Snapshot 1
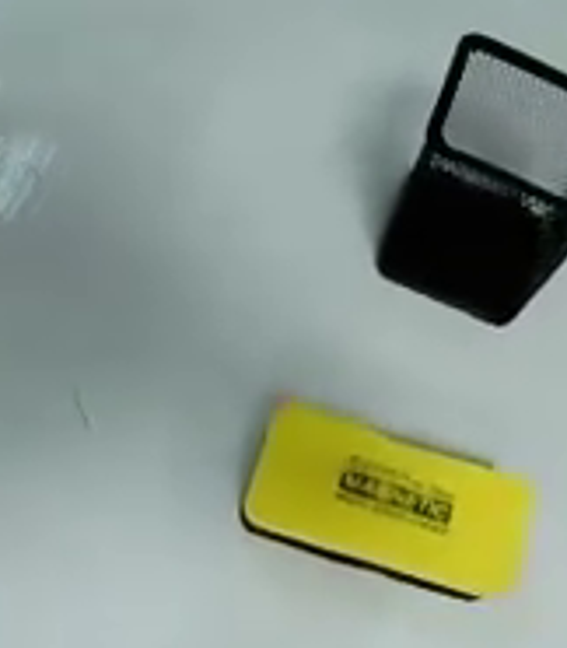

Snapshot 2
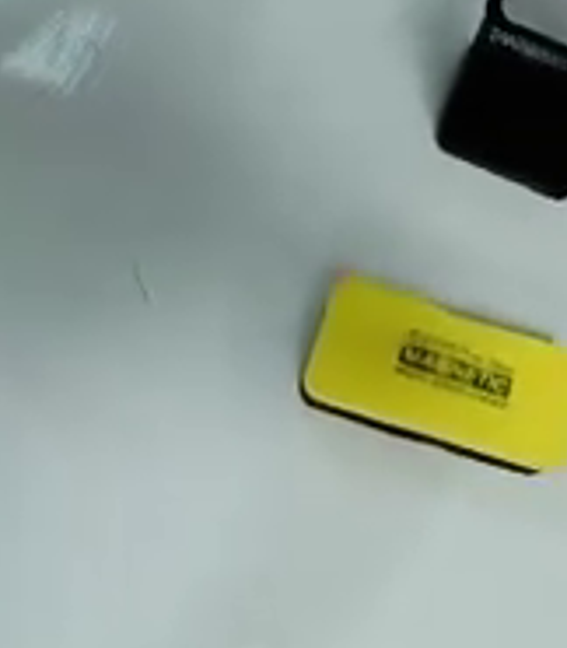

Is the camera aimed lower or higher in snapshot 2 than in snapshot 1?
Lower.

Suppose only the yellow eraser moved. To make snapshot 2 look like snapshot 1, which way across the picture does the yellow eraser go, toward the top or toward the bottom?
Toward the bottom.

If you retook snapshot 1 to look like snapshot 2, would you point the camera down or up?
Down.

